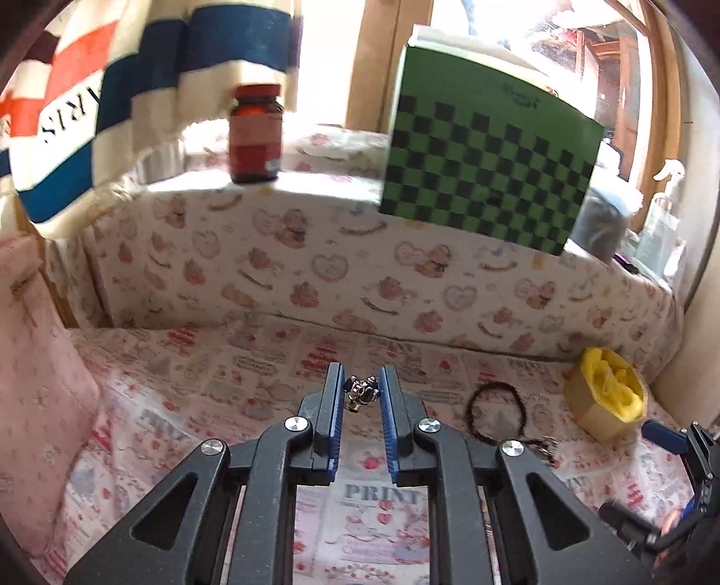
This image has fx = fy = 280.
Operator: Which one is more in the foreground, the silver charm at <361, 393> or the spot at <287, 440>?
[A] the spot at <287, 440>
[B] the silver charm at <361, 393>
Robot: [A] the spot at <287, 440>
Operator: Which one is more in the foreground, the spot at <467, 102> or the spot at <138, 286>?
[A] the spot at <467, 102>
[B] the spot at <138, 286>
Robot: [A] the spot at <467, 102>
Operator: Which one is more in the foreground, the spot at <146, 436> or the spot at <227, 232>?
[A] the spot at <227, 232>
[B] the spot at <146, 436>
Robot: [B] the spot at <146, 436>
Operator: From the viewpoint of this shot, is the spot at <530, 355> under 100 millimetres away?
[A] Yes
[B] No
Robot: [B] No
